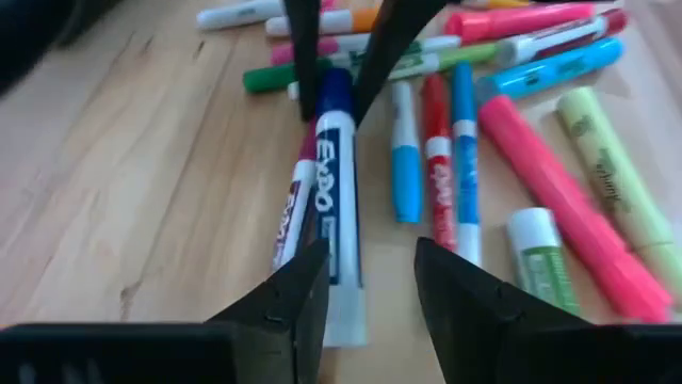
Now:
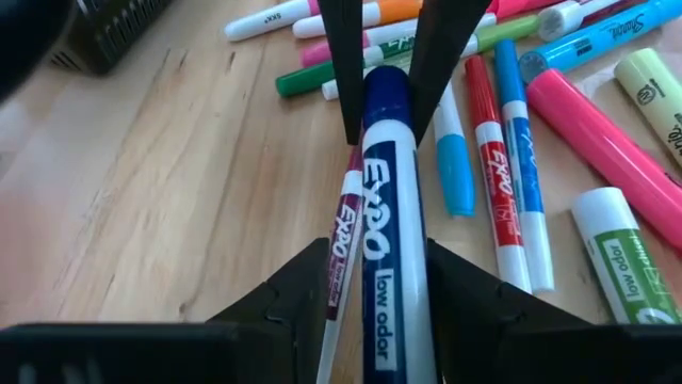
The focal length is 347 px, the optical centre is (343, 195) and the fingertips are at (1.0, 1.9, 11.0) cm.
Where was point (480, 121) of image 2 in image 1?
[431, 135]
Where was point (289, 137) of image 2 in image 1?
[251, 131]
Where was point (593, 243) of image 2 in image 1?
[520, 257]
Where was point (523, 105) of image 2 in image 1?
[472, 124]
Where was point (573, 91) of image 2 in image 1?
[519, 116]
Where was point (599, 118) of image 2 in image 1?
[538, 144]
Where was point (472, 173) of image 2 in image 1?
[420, 184]
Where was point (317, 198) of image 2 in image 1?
[273, 194]
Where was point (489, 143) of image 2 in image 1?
[436, 156]
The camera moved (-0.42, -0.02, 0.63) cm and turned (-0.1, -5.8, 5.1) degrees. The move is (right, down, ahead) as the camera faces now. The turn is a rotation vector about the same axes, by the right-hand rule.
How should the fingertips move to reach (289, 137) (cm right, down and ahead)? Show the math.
In image 1: (251, 131)
Lens distortion: small
Without the rotation = (251, 131) rotated by (0.1, 5.8, -5.1) degrees = (282, 138)
Disparity in x = 282 - 289 = -7 px, too small to triangulate
Depth ≈ 16.3 cm
Right of the camera = (x - centre x) · depth / focal length = (289 - 343) · 16.3 / 347 = -2.5 cm
Down from the camera = (y - centre y) · depth / focal length = (137 - 195) · 16.3 / 347 = -2.7 cm
From the fingertips = (right, down, depth) - fingertips = (-2.5, -2.7, 16.3) - (1.0, 1.9, 11.0) = (-3.5, -4.6, 5.3) cm
Between the fingers? no
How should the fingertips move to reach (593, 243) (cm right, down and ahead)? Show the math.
In image 1: (520, 257)
Lens distortion: small
Without the rotation = (520, 257) rotated by (0.1, 5.8, -5.1) degrees = (572, 242)
Disparity in x = 572 - 593 = -21 px
Pixels from centre = 572 - 343 = 229 px
Depth = (focal length · move right - pixels from centre · move ahead) / disparity = (347 · (-0.42) - 229 · 0.63) / (-21) = (-145.74 - 144.27) / (-21) = -290.01 / (-21) = 13.8 cm
Right of the camera ≈ 10.1 cm
Down from the camera ≈ 2.0 cm
From the fingertips = (right, down, depth) - fingertips = (10.1, 2.0, 13.8) - (1.0, 1.9, 11.0) = (9.1, 0.1, 2.8) cm
Between the fingers? no
